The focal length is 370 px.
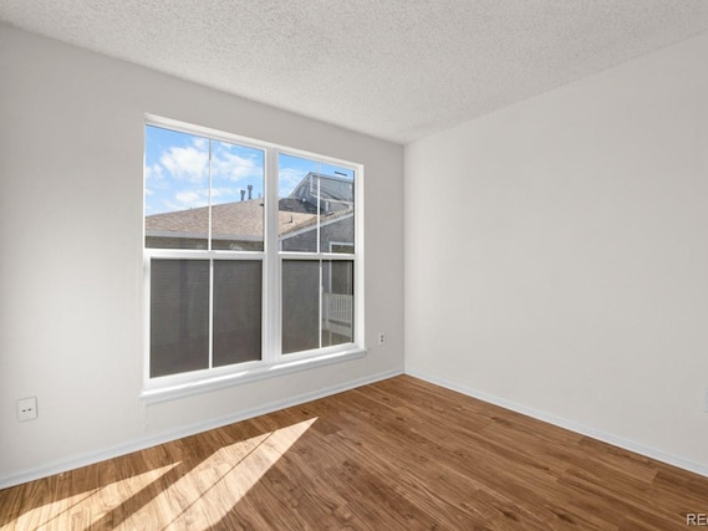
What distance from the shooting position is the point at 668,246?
2170mm

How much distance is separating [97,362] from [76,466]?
60cm

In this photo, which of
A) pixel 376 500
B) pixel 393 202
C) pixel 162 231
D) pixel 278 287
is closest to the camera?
pixel 376 500

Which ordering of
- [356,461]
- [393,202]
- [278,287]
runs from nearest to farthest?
[356,461]
[278,287]
[393,202]

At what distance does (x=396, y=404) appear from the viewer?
3150 millimetres

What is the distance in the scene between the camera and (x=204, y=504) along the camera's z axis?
6.24ft

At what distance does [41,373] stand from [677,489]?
141 inches

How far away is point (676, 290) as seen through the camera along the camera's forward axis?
2144mm

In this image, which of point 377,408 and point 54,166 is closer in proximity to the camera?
point 54,166

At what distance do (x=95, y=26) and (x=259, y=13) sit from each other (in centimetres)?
95

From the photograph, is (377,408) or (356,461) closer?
(356,461)

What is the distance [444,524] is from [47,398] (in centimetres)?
230

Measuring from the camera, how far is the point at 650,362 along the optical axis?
88.7 inches

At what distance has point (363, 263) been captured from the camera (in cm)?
372

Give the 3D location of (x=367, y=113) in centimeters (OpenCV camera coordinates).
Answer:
(13, -133, 322)

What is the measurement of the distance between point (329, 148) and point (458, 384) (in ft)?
8.36

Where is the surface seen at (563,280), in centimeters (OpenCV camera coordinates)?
(157, 11, 269)

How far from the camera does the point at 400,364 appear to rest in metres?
4.03

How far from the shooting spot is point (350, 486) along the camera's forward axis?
6.64ft

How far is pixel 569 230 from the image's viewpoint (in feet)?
8.71

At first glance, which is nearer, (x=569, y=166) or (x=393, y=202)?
(x=569, y=166)

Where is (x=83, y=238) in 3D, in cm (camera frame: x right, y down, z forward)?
(-164, -17, 231)

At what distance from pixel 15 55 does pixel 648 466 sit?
435cm
